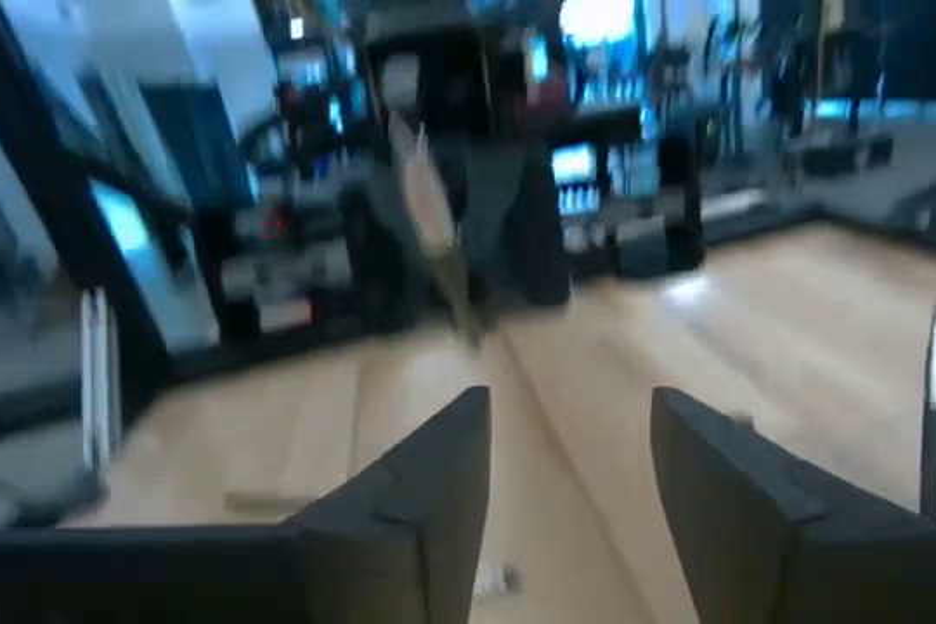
Tool frame: the thin brush at column 933, row 427's up/down offset from the tool axis?
Down by 4.6 cm.
The thin brush at column 933, row 427, left or right of the fingertips, and how much?
Right by 12.9 cm.
